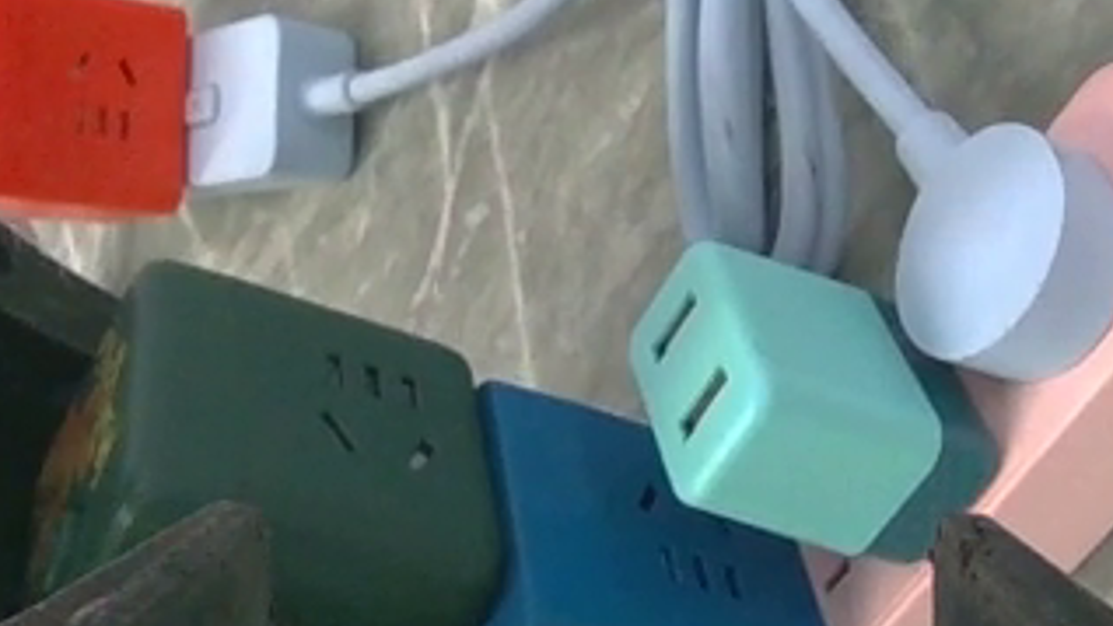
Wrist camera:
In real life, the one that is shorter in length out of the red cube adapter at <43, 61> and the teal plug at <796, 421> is the teal plug.
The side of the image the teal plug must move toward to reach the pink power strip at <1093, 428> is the right.
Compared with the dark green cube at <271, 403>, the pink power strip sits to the right in the photo.
